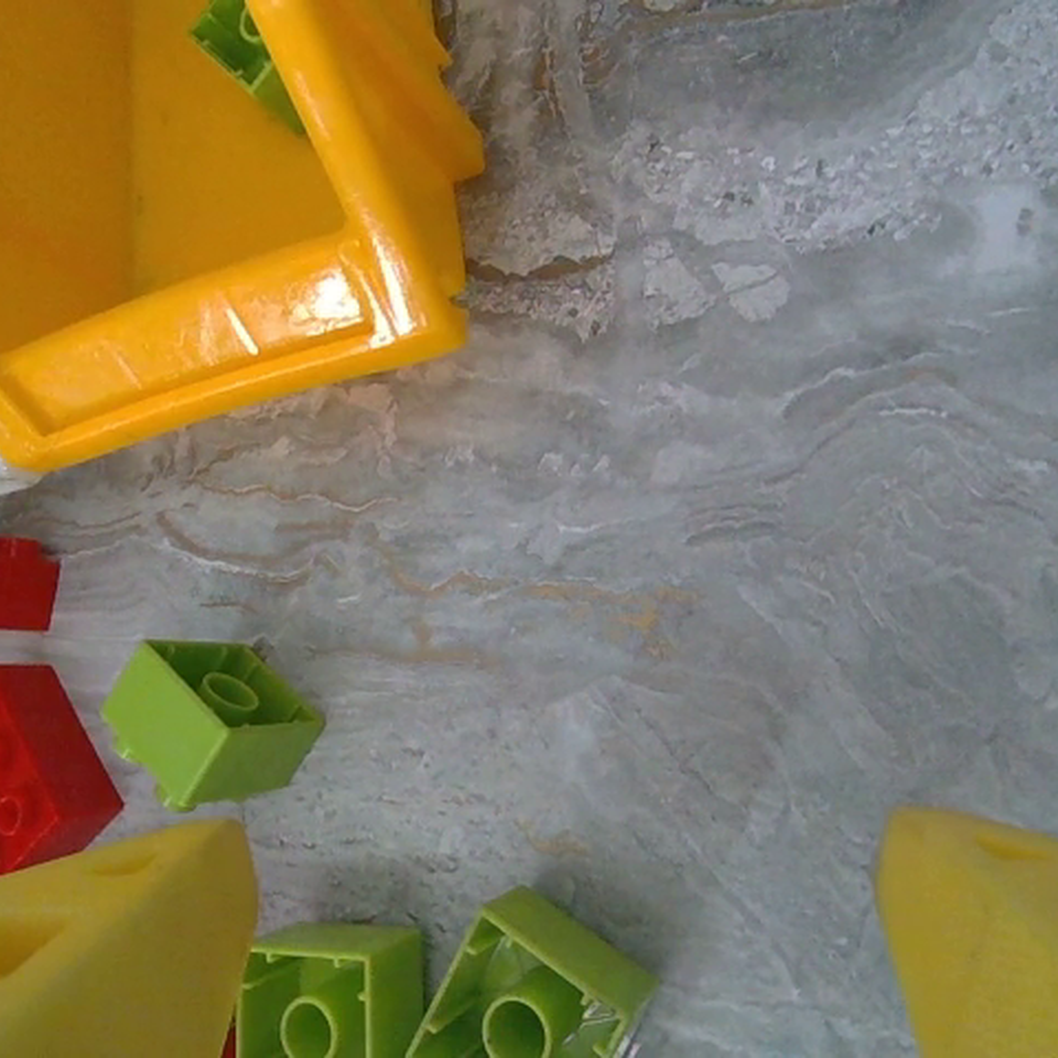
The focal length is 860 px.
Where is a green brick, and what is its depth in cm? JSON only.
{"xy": [329, 990], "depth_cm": 16.4}
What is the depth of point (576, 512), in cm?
18.3
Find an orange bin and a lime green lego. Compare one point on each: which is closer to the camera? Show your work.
Orange bin: pixel (109, 254), depth ≈ 23.2 cm
Lime green lego: pixel (203, 715), depth ≈ 17.2 cm
Comparison: 17.2 < 23.2
Closer to the camera: lime green lego
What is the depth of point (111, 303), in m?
0.229
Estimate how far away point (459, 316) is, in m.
0.168
